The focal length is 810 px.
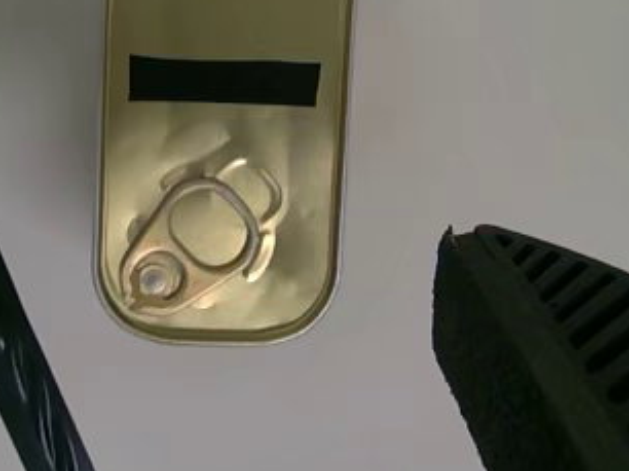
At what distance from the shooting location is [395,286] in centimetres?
24.6

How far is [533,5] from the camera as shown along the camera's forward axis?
9.64 inches

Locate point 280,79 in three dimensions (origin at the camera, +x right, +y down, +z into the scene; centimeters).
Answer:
(-0.8, -3.6, 18.4)

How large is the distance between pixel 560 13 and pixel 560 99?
0.084 ft

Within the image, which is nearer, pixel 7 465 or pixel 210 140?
pixel 210 140

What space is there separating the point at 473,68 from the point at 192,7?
99 mm

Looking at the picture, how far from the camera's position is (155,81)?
0.583 feet

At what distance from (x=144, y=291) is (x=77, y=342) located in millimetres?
55

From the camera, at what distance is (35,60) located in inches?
8.37

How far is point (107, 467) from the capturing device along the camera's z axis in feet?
0.76

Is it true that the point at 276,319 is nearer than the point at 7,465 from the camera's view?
Yes

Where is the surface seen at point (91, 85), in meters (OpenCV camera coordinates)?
(-0.062, -0.042, 0.217)

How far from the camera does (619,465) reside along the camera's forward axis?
7.4 cm

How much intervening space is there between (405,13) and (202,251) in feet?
0.33

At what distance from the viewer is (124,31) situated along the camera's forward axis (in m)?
0.17

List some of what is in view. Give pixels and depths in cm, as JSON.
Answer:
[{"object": "tin", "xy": [218, 136], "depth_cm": 18.3}]

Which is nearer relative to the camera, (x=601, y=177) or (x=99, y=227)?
(x=99, y=227)

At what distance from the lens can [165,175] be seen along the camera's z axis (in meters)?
0.18
